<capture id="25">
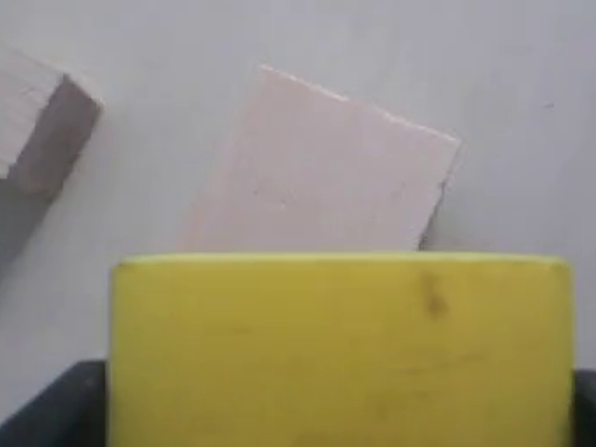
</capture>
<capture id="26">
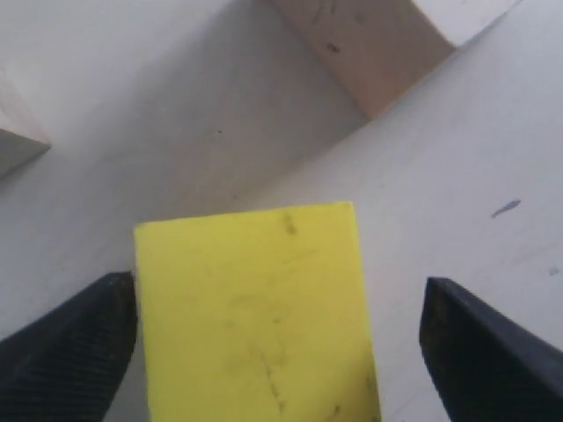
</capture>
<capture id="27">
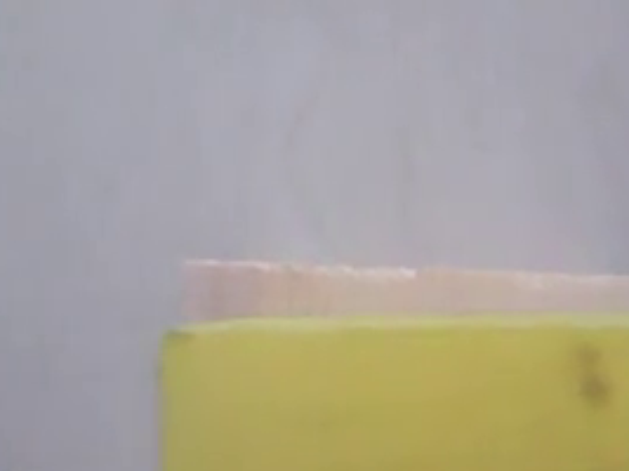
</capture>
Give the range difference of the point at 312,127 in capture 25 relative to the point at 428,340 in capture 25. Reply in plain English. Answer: Roughly 217 mm farther from the camera.
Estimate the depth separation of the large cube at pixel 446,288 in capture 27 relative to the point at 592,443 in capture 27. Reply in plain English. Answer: 68 mm.
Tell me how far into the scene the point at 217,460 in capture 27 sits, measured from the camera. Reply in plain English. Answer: 109 mm from the camera.
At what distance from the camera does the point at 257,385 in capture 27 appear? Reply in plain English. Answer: I'd estimate 109 mm.
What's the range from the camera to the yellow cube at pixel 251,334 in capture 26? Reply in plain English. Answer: It's 116 mm away.
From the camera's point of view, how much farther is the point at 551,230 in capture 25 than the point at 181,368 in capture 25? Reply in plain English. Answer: Something like 275 mm.
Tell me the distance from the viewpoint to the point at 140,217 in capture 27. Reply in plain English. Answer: It's roughly 251 mm from the lens.
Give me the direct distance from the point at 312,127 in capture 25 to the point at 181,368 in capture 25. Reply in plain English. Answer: Best guess: 221 mm.
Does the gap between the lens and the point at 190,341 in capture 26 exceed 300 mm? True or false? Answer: false
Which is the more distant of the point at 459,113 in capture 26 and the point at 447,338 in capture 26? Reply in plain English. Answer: Probably the point at 459,113 in capture 26.
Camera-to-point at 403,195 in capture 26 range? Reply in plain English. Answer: Close to 181 mm.
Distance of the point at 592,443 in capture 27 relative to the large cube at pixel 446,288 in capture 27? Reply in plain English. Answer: Straight line: 69 mm.
